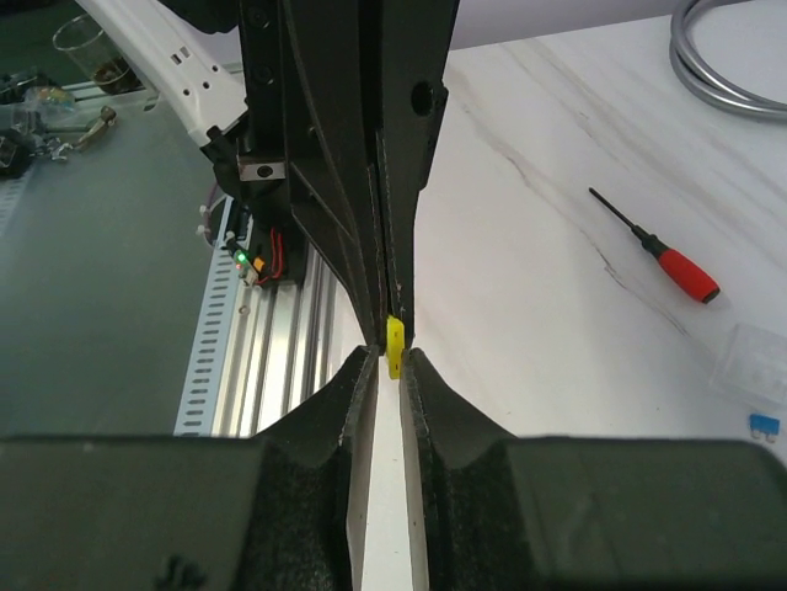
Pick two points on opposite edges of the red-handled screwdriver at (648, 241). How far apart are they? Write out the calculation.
True size ≈ 16.6 cm
Endpoints: (589, 191), (714, 298)
Apparent size = √((714 - 589)² + (298 - 191)²) = 165 px
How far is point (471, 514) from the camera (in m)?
0.049
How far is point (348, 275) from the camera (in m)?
0.175
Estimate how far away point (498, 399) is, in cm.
43.0
